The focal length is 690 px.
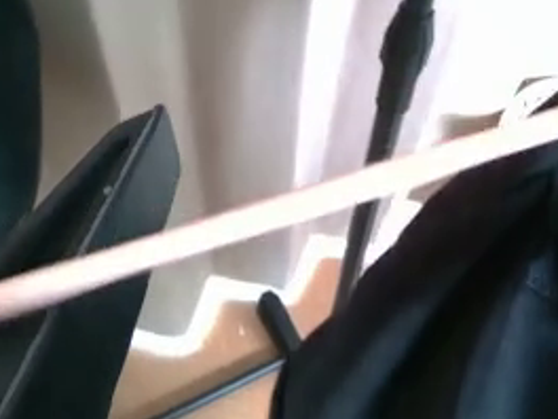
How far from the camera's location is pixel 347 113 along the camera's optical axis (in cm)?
81.8

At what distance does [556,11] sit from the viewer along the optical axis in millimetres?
843

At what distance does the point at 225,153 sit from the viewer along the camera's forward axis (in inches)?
31.80

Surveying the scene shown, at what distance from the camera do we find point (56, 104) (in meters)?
0.654

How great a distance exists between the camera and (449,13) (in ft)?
2.571

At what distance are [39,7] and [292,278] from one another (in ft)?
2.342

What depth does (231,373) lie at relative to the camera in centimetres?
116.8

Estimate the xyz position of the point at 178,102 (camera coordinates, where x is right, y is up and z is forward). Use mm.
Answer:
(-98, 109, 714)

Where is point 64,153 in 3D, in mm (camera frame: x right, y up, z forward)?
(-207, 57, 715)

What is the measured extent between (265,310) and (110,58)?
26.34 inches

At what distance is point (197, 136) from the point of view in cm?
76.7

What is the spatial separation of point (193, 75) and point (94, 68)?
9.2 cm

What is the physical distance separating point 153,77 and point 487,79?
0.492 meters

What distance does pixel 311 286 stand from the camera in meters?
1.219

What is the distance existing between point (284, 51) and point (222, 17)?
0.289 ft

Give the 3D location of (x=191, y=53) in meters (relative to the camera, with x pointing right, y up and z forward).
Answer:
(-0.080, 0.147, 0.658)

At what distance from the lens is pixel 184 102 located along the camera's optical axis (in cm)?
71.5
